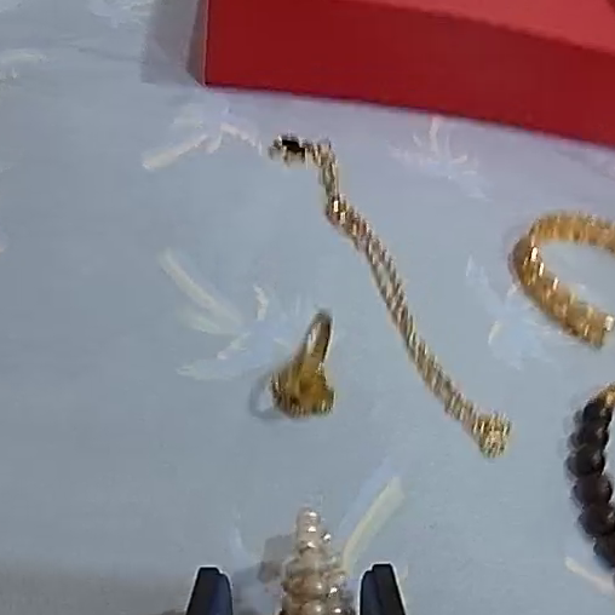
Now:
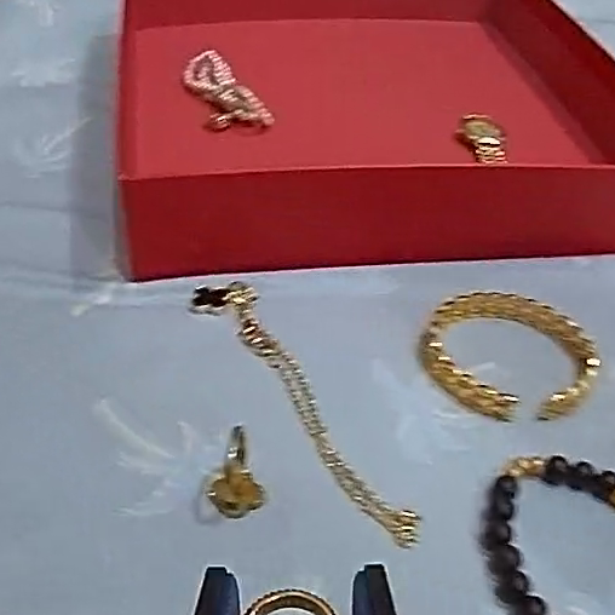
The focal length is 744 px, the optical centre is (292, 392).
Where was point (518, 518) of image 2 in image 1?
[610, 447]
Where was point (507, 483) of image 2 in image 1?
[600, 408]
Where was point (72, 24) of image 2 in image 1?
out of view
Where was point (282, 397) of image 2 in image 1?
[367, 278]
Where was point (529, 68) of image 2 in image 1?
out of view
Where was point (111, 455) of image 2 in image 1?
[174, 310]
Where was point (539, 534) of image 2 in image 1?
out of view
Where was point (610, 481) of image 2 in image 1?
out of view
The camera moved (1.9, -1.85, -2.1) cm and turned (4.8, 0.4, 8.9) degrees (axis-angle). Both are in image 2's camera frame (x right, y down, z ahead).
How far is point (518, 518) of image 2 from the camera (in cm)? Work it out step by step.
In image 1: (610, 447)
Lens distortion: too large to triangulate
Estimated depth ≈ 19.7 cm
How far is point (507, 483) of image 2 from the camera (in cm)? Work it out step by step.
In image 1: (600, 408)
Lens distortion: too large to triangulate
Estimated depth ≈ 20.0 cm
